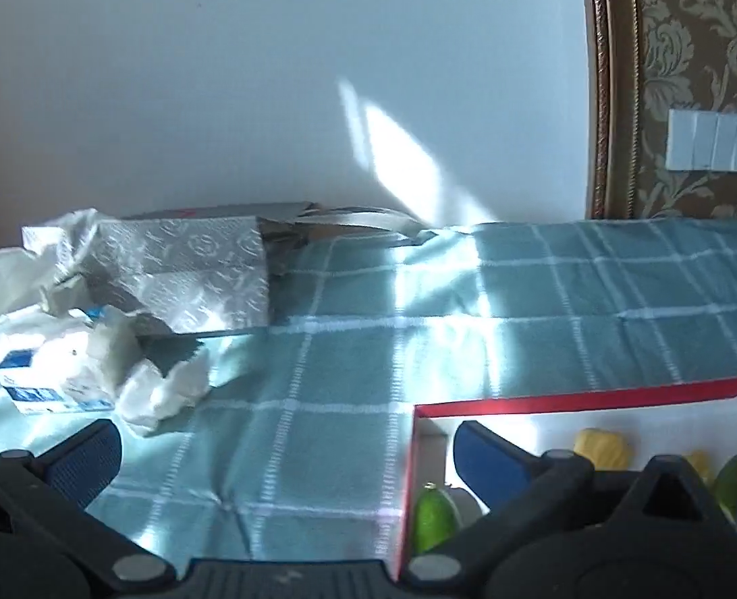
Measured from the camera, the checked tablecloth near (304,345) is 492 mm away.
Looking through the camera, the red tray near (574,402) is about 363 mm away.
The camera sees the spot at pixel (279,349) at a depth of 491 mm.
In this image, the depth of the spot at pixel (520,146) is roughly 706 mm.
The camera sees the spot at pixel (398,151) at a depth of 735 mm.
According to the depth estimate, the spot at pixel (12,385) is 409 mm from the camera.
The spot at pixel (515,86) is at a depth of 651 mm.
